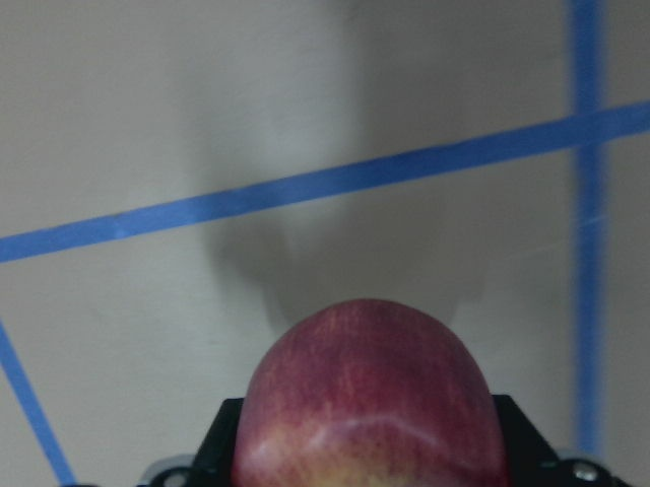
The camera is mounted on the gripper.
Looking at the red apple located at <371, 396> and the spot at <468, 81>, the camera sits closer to the red apple located at <371, 396>.
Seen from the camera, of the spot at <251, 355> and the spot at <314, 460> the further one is the spot at <251, 355>.
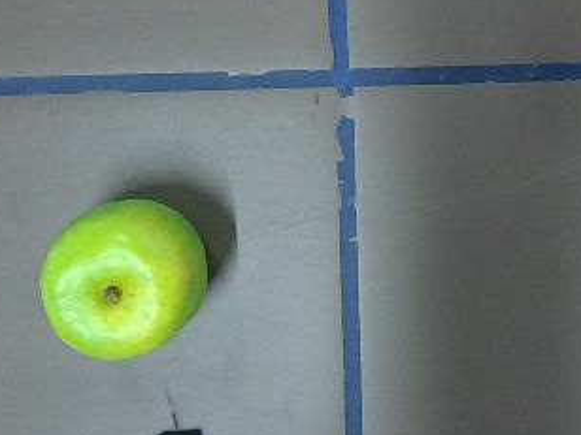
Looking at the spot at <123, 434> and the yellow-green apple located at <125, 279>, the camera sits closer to the yellow-green apple located at <125, 279>.
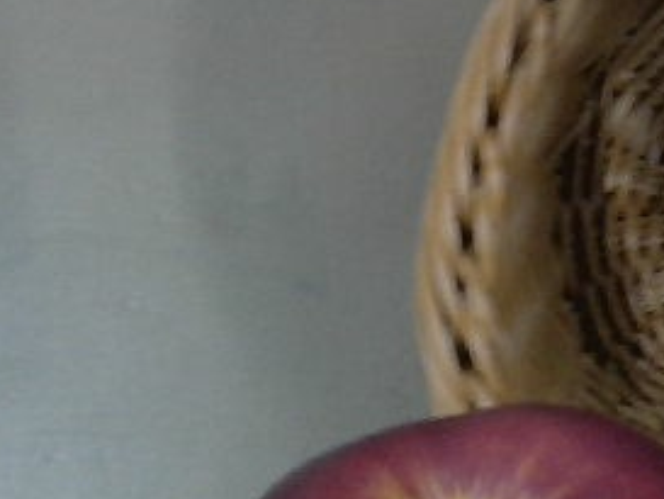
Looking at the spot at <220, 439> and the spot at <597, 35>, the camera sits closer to the spot at <597, 35>.
